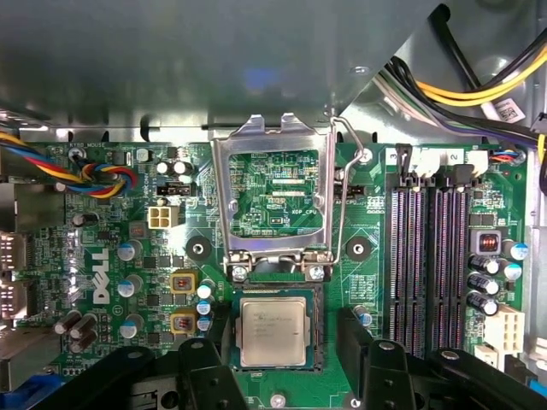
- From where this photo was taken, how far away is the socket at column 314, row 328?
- 0.158 m
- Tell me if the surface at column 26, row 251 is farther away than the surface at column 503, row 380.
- Yes
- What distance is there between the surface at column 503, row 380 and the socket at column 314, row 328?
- 0.082 m
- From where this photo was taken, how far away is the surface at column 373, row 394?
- 0.080 m
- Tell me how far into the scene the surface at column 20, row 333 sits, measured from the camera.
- 0.152 m
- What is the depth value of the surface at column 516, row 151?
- 0.151 m
